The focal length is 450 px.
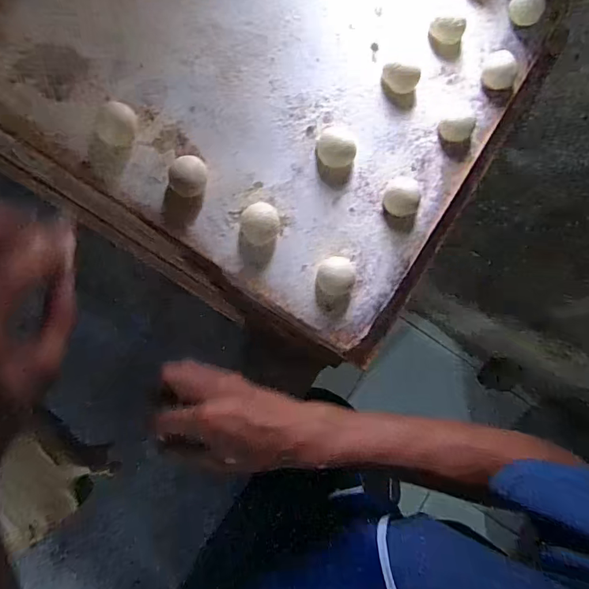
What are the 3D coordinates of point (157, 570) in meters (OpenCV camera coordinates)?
(-0.172, 0.346, 0.570)

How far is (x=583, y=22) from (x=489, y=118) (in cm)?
17.1

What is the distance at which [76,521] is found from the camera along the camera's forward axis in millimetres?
548

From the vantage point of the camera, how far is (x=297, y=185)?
39.7cm

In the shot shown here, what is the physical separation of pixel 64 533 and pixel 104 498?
5.4 cm

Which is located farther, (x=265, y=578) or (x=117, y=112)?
(x=265, y=578)

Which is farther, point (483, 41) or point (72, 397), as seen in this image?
point (72, 397)

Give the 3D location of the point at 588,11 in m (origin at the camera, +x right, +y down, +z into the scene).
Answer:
(0.301, -0.291, 0.465)

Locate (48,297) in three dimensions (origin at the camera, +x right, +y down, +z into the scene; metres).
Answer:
(-0.142, 0.002, 0.262)

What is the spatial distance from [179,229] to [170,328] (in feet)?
0.808

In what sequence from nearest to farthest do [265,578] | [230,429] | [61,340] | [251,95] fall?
[61,340] < [230,429] < [251,95] < [265,578]

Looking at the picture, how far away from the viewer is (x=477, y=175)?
1.475 ft

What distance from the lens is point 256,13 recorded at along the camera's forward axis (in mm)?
413

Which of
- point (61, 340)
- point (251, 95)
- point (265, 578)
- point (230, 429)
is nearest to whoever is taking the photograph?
point (61, 340)

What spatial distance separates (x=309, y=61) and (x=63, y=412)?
1.560 feet

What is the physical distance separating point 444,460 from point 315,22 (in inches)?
15.89

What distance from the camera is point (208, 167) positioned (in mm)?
388

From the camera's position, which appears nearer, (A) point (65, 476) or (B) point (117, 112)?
(B) point (117, 112)

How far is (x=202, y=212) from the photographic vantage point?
383mm

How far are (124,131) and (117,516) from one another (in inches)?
18.28

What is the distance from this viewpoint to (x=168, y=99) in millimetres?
394

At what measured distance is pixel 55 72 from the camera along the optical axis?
0.384 m

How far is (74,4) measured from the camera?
39.1 cm
